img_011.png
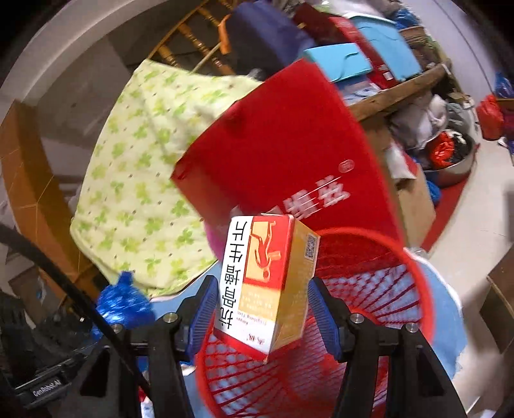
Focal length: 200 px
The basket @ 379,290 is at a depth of 19 centimeters.
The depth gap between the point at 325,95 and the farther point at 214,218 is 18 centimeters.
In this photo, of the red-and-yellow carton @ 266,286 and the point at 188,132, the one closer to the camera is the red-and-yellow carton @ 266,286.
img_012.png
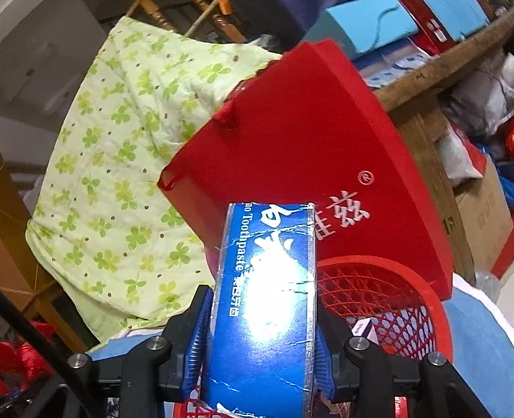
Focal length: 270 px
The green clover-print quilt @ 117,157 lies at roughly 113 centimeters from the camera.
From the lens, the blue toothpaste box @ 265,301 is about 10 centimeters away.
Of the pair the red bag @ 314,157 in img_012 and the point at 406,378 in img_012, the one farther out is the red bag @ 314,157 in img_012.
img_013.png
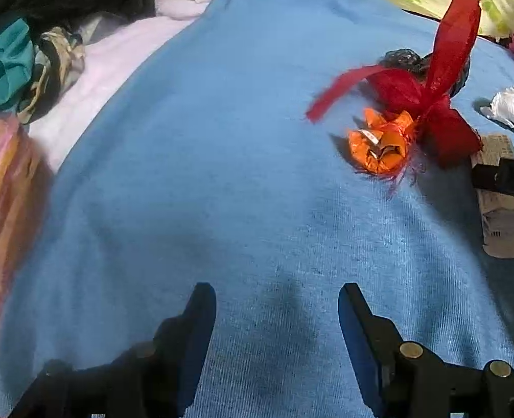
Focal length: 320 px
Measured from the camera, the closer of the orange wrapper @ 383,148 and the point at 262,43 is the orange wrapper @ 383,148.
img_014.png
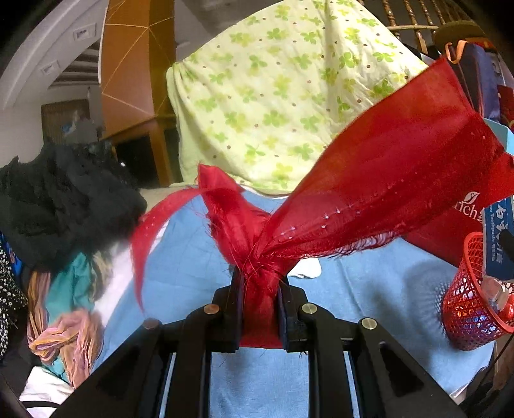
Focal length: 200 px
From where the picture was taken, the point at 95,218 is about 49 centimeters away.
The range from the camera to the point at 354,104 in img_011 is 38 centimeters.
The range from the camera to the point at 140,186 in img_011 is 100 centimeters.
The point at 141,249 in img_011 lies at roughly 100 centimeters from the camera.
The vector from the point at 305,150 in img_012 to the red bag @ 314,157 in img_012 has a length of 1 centimeter.
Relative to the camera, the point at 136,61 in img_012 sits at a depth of 100 centimeters.
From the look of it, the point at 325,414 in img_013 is 12 centimeters from the camera.
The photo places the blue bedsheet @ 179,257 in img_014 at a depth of 51 centimeters.
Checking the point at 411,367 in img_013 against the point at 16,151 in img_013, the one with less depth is the point at 411,367 in img_013.
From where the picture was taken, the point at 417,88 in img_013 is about 23 centimeters away.
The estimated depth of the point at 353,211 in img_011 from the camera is 24 centimeters.
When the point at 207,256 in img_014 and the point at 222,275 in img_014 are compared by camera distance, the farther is the point at 207,256 in img_014.
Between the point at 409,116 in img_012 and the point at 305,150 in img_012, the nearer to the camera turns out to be the point at 305,150 in img_012.
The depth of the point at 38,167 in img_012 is 307 centimeters.
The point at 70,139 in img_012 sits 111 centimeters from the camera.
